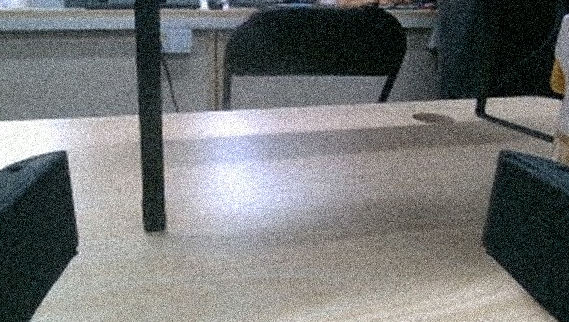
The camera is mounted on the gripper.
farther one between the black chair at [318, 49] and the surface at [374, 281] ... the black chair at [318, 49]
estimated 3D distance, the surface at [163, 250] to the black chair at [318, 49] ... 846 millimetres
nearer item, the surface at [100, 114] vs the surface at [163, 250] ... the surface at [163, 250]
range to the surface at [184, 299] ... 219 millimetres
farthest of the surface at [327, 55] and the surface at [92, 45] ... the surface at [92, 45]
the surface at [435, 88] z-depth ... 1836 millimetres
